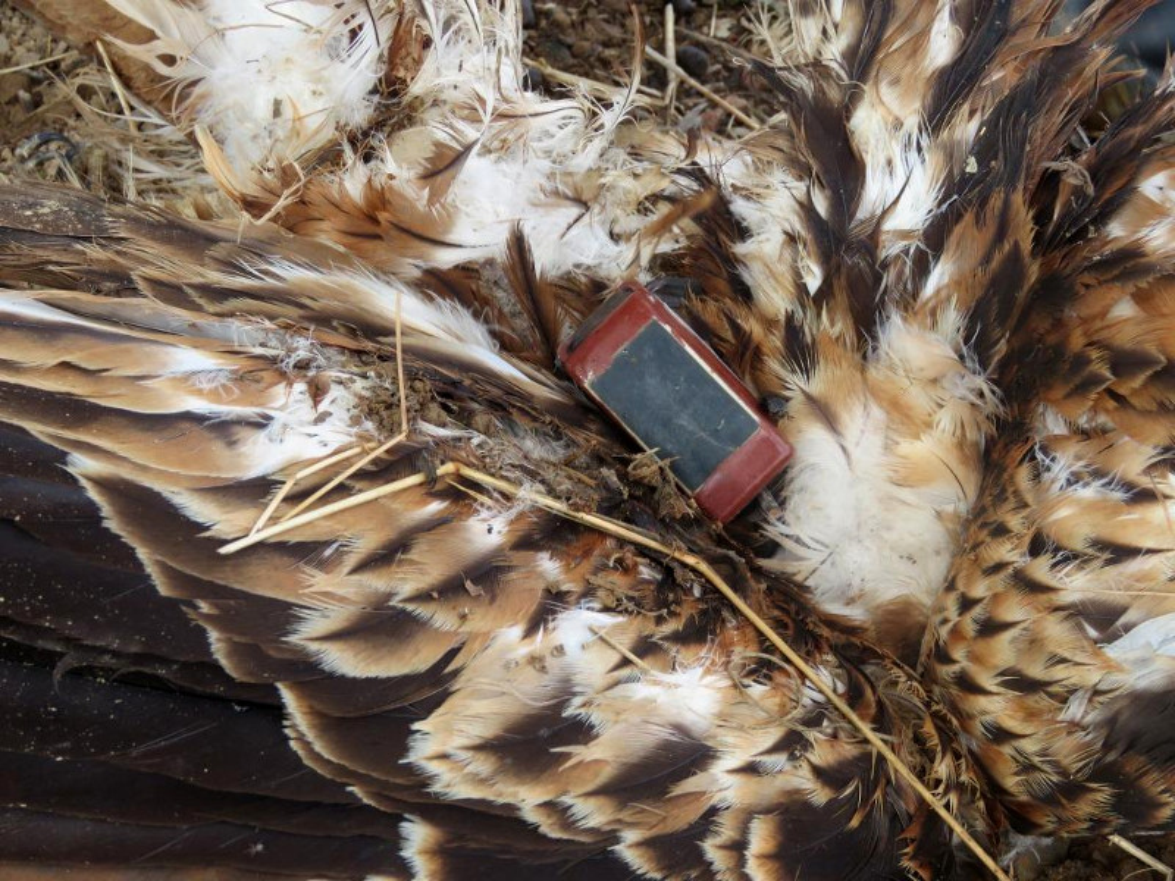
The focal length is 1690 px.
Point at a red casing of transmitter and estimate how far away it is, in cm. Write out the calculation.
Pixel: (677, 400)
Opposite edges: (595, 312), (763, 488)
Apparent span = sqrt((763 - 595)^2 + (488 - 312)^2) = 243 px
True span ≈ 5.4 cm
Depth = focal length * true span / apparent span = 1690 * 5.4 / 243 = 37.6 cm
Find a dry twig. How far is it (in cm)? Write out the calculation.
Pixel: (702, 90)
Opposite edges: (645, 49), (760, 128)
Apparent span = sqrt((760 - 645)^2 + (128 - 49)^2) = 140 px
True span ≈ 4.0 cm
Depth = focal length * true span / apparent span = 1690 * 4.0 / 140 = 48.3 cm
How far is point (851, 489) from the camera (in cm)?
38.6
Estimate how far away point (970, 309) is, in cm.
37.6
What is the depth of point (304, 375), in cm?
35.0
